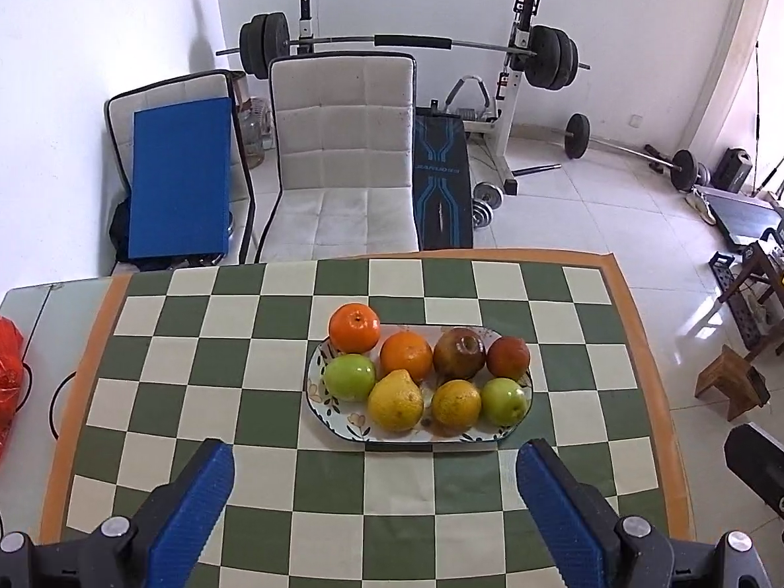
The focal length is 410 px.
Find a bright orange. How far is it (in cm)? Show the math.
Position in the image: (353, 326)
Edge pixels: (328, 328), (379, 328)
Apparent size = 379 − 328 = 51 px
True size ≈ 6.0 cm
Depth = focal length × true size / apparent size = 410 × 6.0 / 51 = 48.2 cm
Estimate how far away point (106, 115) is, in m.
0.89
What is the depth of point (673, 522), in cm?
38.8
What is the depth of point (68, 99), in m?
0.70
